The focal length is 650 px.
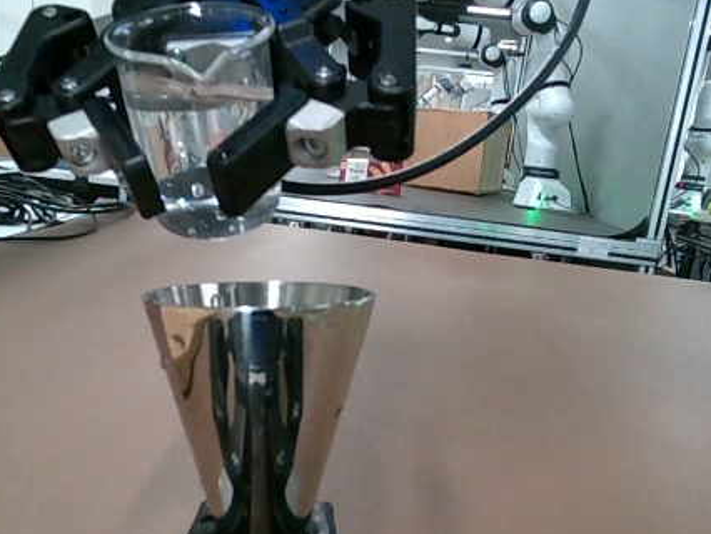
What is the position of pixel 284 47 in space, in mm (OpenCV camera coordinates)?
(-24, -73, 216)

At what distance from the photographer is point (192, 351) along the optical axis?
4.29 inches

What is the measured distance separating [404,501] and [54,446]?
0.182 m

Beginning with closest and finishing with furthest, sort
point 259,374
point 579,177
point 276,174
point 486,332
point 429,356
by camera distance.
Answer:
1. point 259,374
2. point 276,174
3. point 429,356
4. point 486,332
5. point 579,177

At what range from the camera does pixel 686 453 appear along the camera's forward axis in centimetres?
42.5

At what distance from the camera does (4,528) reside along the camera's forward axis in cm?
25.1

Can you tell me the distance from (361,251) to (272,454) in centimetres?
93.0

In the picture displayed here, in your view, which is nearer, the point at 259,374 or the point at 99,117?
the point at 259,374

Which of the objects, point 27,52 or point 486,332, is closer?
point 27,52

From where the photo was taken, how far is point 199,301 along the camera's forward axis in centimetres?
13.5

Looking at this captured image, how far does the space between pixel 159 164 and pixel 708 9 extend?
1.860 metres

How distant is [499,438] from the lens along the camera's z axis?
1.338 feet

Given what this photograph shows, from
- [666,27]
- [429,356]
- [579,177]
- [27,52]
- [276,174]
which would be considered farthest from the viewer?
[579,177]

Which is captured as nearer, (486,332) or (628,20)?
(486,332)

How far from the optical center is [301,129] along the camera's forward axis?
201 millimetres

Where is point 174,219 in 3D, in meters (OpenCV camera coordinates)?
(-0.063, -0.016, 0.221)

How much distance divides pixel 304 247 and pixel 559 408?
60.1 cm

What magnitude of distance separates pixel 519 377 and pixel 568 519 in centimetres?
21.1

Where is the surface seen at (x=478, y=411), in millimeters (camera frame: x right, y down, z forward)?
(83, 100, 447)

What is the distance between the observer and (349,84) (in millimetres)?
218

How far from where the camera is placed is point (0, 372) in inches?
15.71

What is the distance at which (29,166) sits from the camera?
0.763ft

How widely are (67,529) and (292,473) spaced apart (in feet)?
0.627
